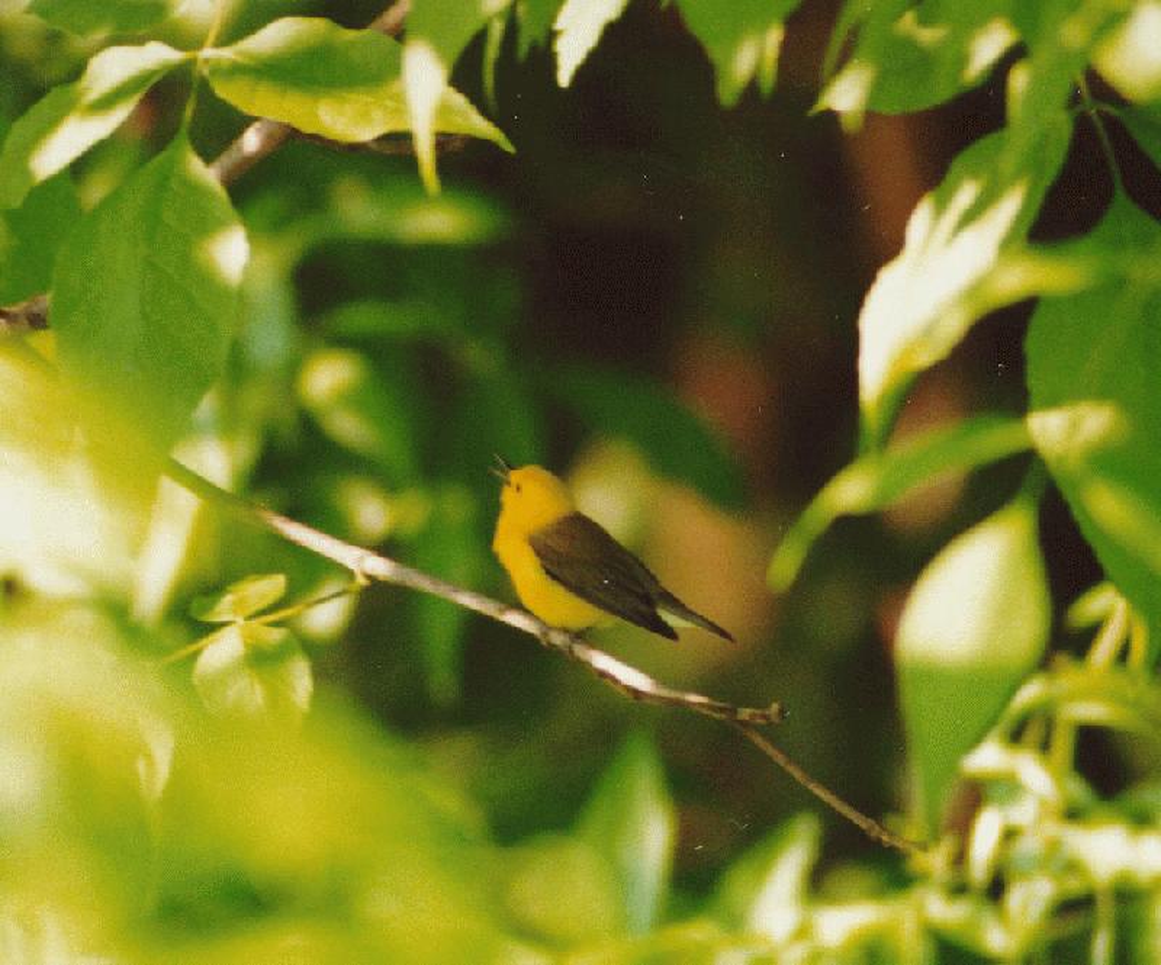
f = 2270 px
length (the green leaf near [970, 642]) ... 128 mm
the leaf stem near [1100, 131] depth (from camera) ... 972 mm
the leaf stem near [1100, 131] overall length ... 53 mm
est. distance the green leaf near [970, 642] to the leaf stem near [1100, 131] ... 256 mm
